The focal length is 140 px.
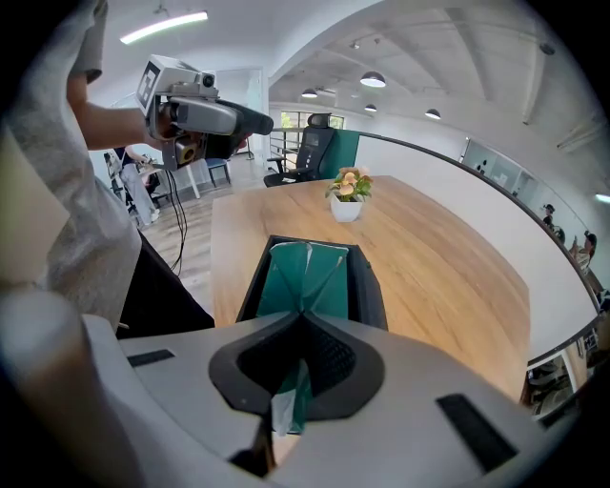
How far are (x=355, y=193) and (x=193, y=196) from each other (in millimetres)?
2937

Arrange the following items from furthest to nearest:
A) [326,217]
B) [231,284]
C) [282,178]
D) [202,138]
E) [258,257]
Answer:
[282,178] → [326,217] → [258,257] → [231,284] → [202,138]

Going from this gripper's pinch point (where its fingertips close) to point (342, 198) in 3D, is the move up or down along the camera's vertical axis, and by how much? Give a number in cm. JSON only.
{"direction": "up", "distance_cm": 16.3}

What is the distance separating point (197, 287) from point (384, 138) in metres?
1.774

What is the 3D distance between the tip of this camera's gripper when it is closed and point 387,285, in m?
0.226

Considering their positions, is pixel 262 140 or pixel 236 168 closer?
pixel 262 140

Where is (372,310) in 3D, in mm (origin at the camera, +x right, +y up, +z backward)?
(68, -71, -134)

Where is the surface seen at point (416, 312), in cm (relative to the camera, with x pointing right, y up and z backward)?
(20.6, -13.1, -21.3)

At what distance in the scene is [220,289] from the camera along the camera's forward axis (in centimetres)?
23.4

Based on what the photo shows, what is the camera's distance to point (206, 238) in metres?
1.395

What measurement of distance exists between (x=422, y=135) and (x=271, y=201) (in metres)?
6.345

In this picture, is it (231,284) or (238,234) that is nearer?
(231,284)

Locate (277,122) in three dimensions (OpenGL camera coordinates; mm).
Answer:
(-1012, 4200, -4130)

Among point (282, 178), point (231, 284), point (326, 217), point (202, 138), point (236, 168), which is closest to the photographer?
point (202, 138)

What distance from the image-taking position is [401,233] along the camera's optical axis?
377 mm

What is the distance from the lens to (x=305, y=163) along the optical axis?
1512 millimetres

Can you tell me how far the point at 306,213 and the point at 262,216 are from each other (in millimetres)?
129

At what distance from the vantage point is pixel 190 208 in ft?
6.121

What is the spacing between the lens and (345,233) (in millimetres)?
362

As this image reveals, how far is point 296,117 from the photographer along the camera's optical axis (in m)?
4.151

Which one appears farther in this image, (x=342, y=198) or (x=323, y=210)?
(x=323, y=210)

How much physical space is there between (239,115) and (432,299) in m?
0.419

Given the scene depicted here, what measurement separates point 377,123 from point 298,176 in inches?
243.50

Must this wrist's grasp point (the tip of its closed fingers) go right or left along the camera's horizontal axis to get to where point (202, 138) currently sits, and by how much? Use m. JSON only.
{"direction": "left", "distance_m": 0.152}

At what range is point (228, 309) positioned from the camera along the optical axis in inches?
8.24

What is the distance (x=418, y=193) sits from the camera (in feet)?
2.135

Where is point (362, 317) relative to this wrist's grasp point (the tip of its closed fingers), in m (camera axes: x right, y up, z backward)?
(0.063, -0.024, -0.023)
